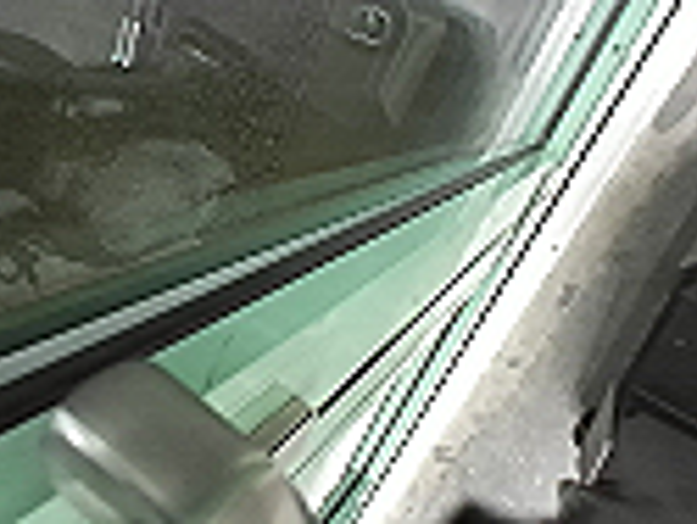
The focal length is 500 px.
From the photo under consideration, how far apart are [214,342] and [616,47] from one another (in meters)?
0.745

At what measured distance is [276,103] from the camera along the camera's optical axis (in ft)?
0.565

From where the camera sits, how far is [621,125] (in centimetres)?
90.3

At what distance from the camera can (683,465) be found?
30.03 inches

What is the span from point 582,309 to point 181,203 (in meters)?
1.004

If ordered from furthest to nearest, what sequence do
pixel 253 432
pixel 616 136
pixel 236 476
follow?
pixel 616 136 > pixel 253 432 > pixel 236 476

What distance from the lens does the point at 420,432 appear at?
4.248ft

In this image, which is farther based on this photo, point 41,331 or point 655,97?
point 655,97

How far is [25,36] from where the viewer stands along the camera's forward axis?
0.325 ft

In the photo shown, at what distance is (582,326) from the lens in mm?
1023

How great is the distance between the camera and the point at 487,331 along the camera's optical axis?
112.8 cm

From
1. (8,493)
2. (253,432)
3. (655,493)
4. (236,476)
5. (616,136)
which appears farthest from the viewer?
(616,136)

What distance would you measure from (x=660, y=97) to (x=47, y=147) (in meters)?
0.991

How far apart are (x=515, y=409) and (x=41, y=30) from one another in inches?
46.79

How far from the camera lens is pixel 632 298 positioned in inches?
38.03

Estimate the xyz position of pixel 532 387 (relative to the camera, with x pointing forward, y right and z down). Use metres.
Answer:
(1.107, 0.397, 0.273)

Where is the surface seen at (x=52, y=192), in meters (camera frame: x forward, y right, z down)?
(0.122, -0.074, -0.017)

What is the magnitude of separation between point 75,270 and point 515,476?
4.084 ft

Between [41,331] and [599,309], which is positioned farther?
[599,309]

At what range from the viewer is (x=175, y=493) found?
0.316 ft

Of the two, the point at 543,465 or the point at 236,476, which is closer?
the point at 236,476

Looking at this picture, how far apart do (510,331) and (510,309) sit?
0.167 ft

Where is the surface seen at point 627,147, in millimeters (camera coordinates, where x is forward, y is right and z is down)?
(908, 491, -202)
